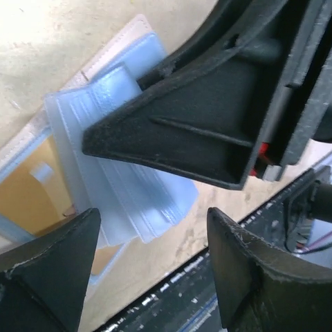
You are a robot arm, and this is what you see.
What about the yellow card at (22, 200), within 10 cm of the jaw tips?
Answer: yes
